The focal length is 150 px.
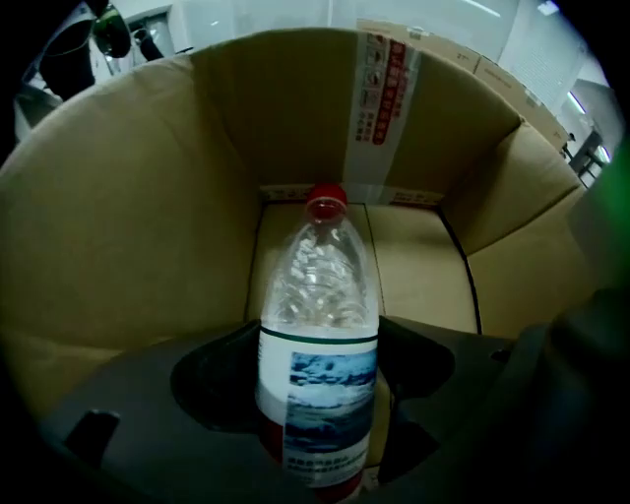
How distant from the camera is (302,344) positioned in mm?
60

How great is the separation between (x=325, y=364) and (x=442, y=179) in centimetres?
19.7

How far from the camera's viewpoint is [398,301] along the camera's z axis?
128 millimetres

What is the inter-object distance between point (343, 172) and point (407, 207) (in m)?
0.095

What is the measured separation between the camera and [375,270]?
0.139 meters

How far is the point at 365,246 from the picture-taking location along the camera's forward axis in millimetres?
148

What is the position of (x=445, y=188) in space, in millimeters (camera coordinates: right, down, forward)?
(149, -72, 133)

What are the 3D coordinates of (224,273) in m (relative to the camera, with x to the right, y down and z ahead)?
(-0.069, 0.017, 0.100)

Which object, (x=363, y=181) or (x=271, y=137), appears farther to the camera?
(x=363, y=181)

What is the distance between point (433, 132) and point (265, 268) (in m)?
0.195

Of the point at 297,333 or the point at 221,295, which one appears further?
the point at 221,295

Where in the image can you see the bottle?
(320, 326)

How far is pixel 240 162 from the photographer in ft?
0.370

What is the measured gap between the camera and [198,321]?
7.5 centimetres

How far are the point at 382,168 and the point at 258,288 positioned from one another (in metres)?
0.163

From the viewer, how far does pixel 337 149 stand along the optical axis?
111mm

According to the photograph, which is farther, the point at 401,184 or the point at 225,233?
the point at 401,184

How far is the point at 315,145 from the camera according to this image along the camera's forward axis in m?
0.108
